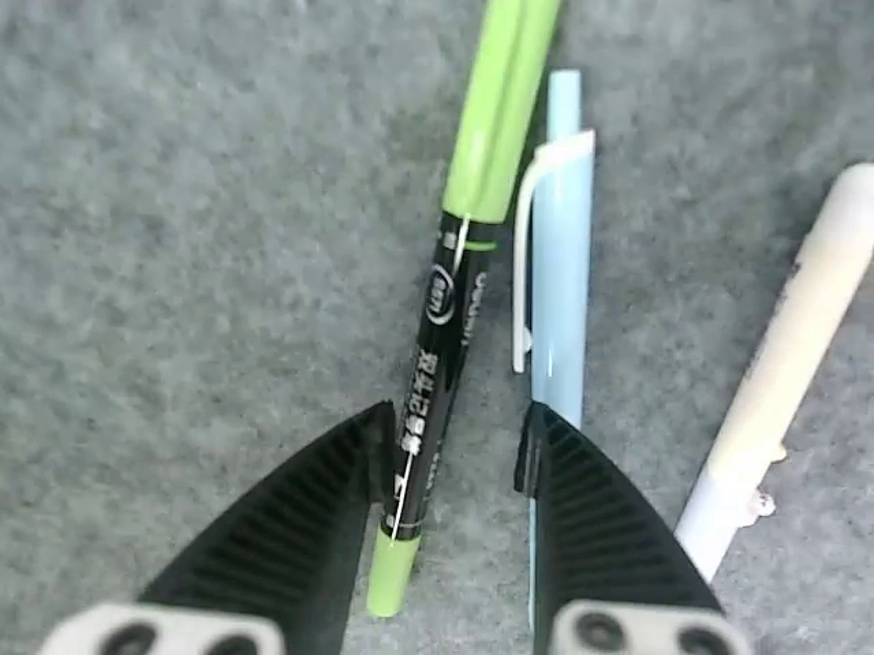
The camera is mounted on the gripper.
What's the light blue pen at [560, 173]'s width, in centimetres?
Approx. 1.5 cm
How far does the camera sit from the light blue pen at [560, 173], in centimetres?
Approx. 11.6 cm
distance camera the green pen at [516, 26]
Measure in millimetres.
Approx. 105 mm
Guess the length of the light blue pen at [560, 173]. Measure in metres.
Approx. 0.068 m
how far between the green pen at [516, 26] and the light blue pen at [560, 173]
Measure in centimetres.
Approx. 2.7 cm
